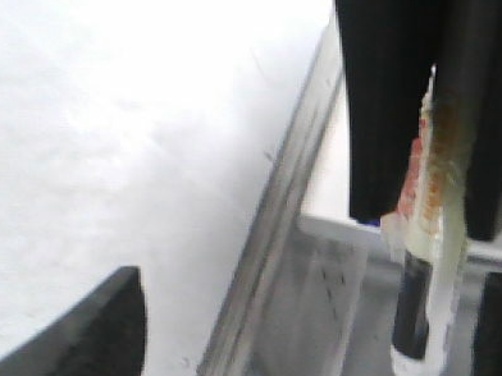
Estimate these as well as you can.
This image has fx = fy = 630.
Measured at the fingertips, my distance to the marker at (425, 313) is 6 centimetres.
